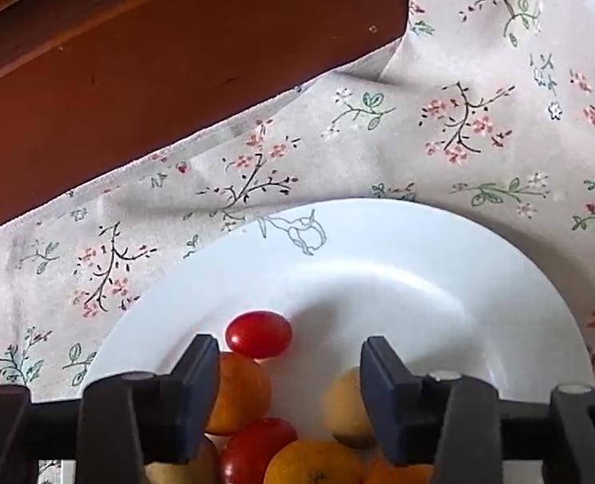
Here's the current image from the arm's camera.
the point at (383,408) observed depth - 10.8 cm.
the point at (366,251) observed depth - 25.1 cm.
extra camera distance the point at (456,72) compared to the point at (363,248) - 5.8 cm.
viewer distance to the point at (164,156) - 34.7 cm.
the point at (580,191) distance from viewpoint - 23.5 cm.
distance camera to the point at (51,8) - 27.0 cm.
